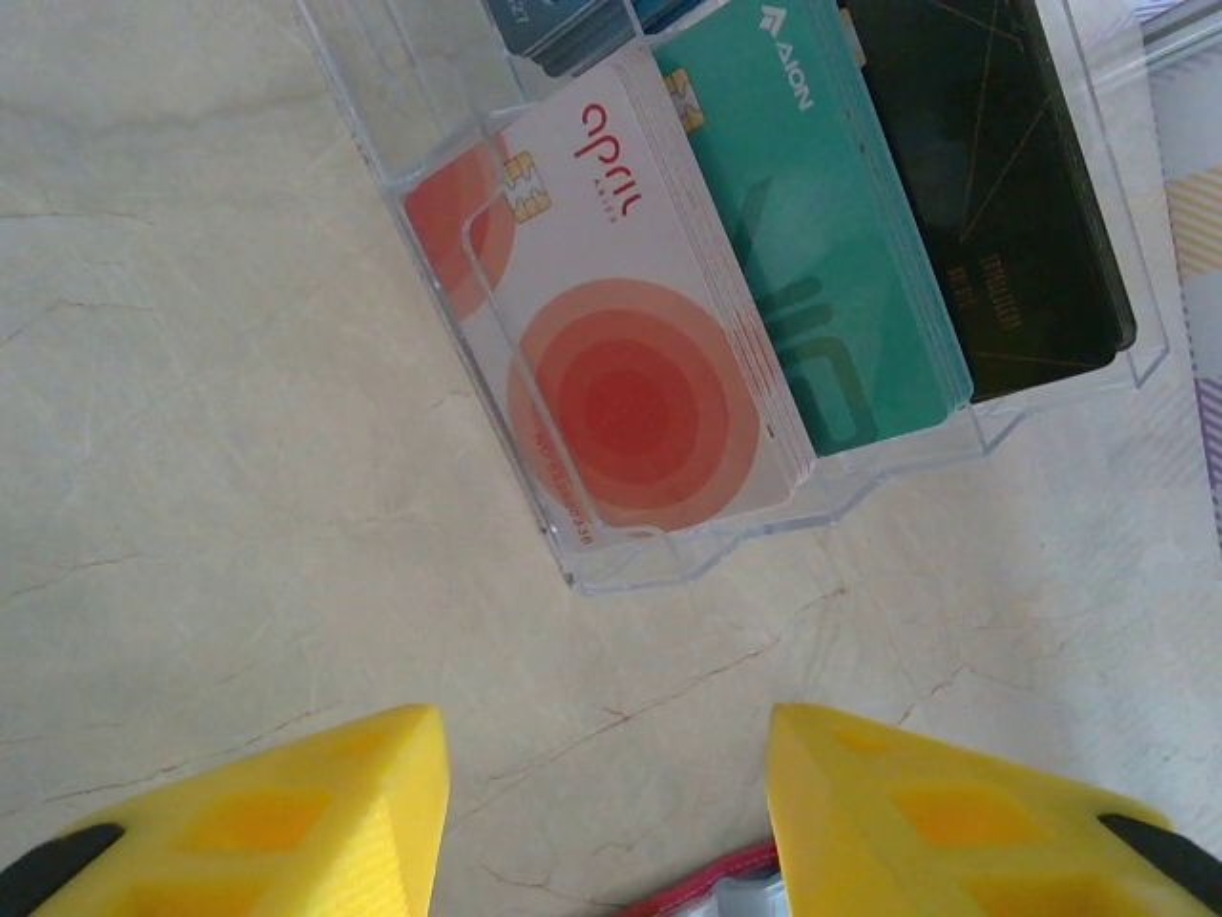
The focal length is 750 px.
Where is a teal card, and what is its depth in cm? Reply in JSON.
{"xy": [766, 85], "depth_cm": 13.3}
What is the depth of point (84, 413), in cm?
11.9
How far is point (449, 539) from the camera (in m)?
0.16
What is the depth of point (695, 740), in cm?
19.2
